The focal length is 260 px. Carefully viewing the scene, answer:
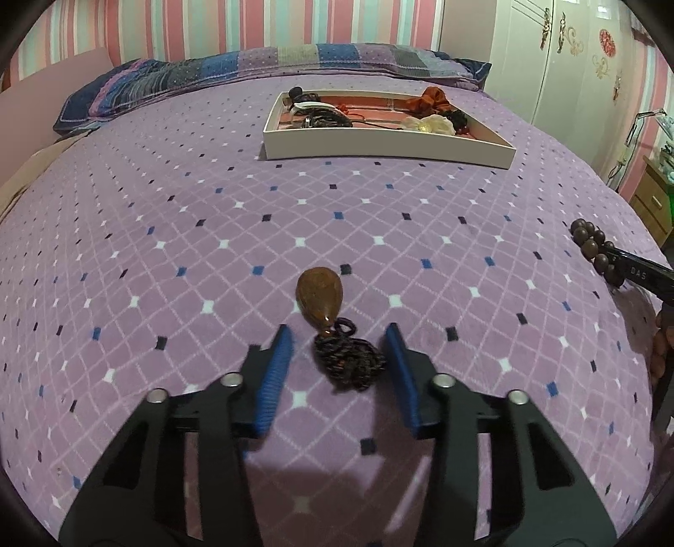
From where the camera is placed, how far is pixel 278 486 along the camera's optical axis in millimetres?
75

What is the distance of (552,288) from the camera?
5.72 inches

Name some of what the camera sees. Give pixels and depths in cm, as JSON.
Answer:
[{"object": "purple bedspread", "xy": [210, 202], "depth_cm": 20.1}, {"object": "brown teardrop pendant", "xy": [319, 297], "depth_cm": 13.1}, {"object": "white tray", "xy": [379, 143], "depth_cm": 26.2}, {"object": "striped pillow", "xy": [252, 72], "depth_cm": 76.5}]

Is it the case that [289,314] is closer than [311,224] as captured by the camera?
Yes

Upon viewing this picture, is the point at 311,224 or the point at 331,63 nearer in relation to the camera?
the point at 311,224

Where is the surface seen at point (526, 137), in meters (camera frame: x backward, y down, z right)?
(-0.435, -0.309, 0.448)

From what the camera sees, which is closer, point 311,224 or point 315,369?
point 315,369

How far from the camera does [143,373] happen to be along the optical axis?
0.322 feet

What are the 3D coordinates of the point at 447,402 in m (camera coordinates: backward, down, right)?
(-0.065, 0.040, 0.033)

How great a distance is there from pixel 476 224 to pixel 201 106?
64.8 cm

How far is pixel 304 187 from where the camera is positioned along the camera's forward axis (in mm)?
223

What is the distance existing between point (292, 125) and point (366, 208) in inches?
8.43

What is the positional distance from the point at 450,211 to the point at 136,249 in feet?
0.85

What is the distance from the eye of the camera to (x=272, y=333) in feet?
0.41

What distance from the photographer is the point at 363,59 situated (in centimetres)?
80.9

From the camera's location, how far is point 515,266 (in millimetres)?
160

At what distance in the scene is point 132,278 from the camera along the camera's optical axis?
0.14 m

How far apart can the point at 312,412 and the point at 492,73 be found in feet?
4.78
